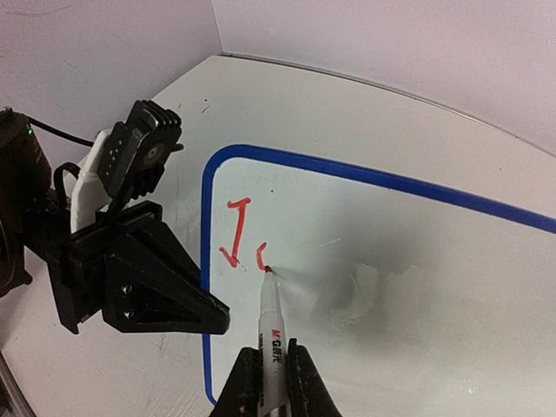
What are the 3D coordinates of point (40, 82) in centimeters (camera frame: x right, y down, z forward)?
(-38.5, -21.2, 36.5)

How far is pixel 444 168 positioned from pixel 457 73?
0.677ft

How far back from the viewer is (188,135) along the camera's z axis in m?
0.470

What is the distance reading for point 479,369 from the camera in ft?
0.382

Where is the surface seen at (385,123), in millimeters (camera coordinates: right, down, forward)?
(177, -134, 431)

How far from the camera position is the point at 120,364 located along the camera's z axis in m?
0.260

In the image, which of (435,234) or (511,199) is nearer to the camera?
(435,234)

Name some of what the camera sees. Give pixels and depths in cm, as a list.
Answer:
- whiteboard (417,226): 10.7 cm
- marker (272,313): 10.1 cm

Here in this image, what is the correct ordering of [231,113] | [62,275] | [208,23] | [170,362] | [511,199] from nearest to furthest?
[62,275], [170,362], [511,199], [231,113], [208,23]

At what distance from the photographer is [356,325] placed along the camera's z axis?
0.134 meters

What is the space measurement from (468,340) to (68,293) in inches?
8.34

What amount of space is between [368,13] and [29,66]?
58.3 centimetres

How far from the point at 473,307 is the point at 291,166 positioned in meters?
0.103

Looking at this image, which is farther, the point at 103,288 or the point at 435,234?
the point at 103,288

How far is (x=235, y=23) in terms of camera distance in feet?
2.010

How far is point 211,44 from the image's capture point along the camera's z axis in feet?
2.177

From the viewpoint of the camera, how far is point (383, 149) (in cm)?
39.8

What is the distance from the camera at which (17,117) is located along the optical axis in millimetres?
148
